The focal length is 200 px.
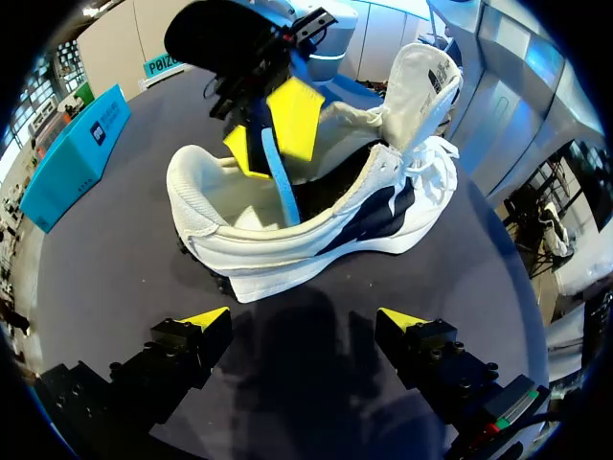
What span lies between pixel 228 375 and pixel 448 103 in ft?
0.796

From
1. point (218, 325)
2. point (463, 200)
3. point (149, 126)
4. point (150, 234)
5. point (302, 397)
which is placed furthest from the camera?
point (149, 126)

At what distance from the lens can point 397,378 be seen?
0.440ft

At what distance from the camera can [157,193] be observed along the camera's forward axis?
22.1cm

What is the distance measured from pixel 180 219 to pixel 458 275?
10.23 inches

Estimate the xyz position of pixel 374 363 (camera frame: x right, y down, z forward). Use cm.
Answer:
(6.0, 11.1, 14.2)

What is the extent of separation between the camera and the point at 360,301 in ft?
0.553

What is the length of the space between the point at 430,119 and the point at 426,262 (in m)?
0.154

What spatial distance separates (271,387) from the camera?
0.431ft

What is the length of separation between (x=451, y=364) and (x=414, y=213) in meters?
0.136

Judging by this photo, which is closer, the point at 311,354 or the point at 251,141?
the point at 251,141

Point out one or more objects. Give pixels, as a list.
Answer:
- blue insole (280, 183)

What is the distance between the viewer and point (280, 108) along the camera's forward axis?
0.274 ft

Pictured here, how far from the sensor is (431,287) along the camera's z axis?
0.173 m

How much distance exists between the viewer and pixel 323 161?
0.156 metres

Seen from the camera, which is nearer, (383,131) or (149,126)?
(383,131)

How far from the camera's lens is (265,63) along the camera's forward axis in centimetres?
9.9

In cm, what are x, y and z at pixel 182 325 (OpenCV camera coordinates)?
(-5.1, 3.8, 6.7)
